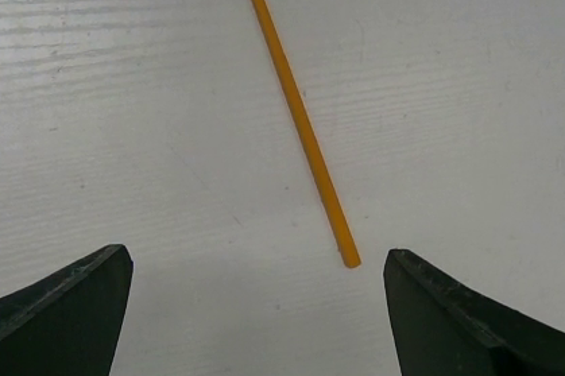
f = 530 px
Sideways, where's the long orange stick compared to the fingertips? In cm, please.
Right: 0.8 cm
how far forward must the claw go to be level with the long orange stick
In cm, please.
Approximately 11.3 cm
